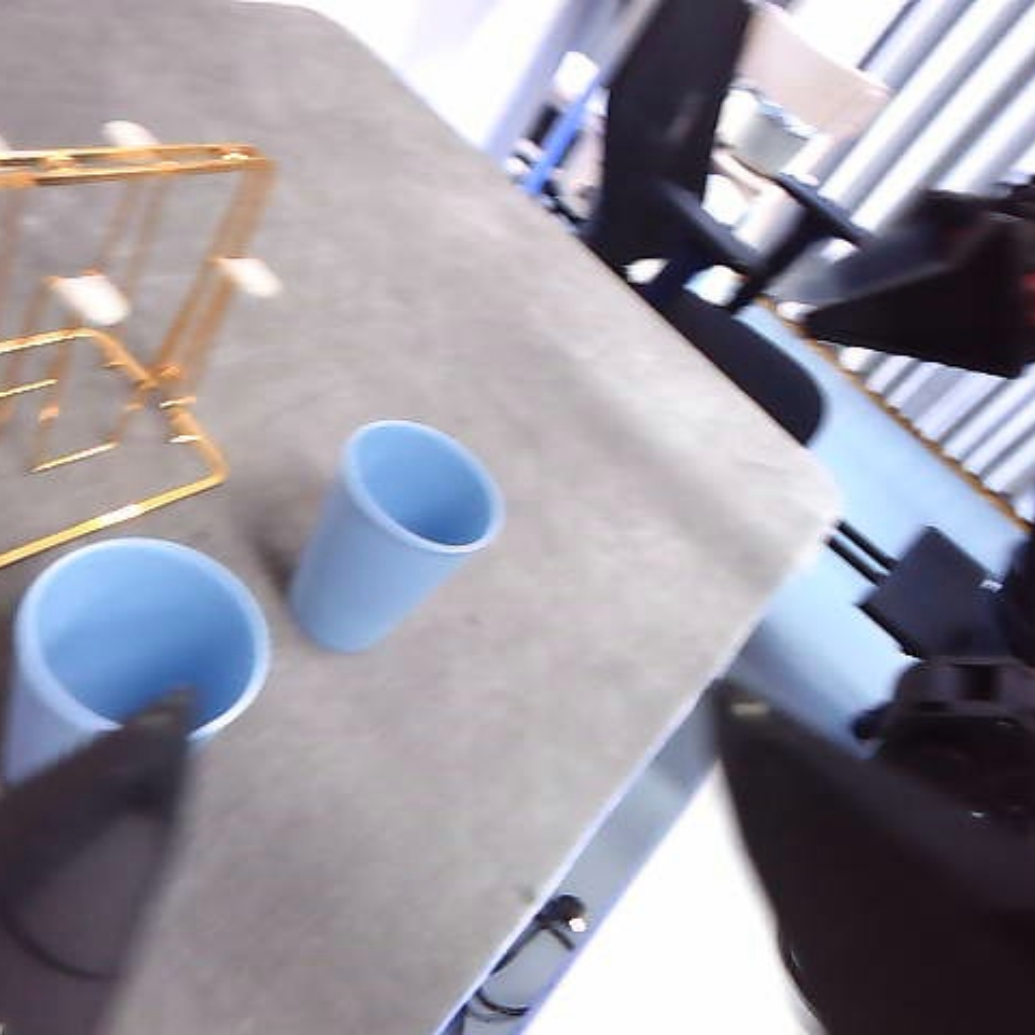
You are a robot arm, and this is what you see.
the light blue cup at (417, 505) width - 6.8cm.
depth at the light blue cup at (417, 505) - 49.1cm.
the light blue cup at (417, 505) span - 11.9cm.
